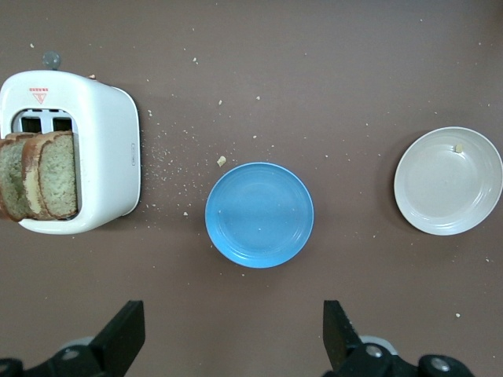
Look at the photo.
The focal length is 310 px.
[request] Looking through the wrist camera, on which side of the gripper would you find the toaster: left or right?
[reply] left
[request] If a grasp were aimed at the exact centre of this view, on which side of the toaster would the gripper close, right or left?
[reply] right
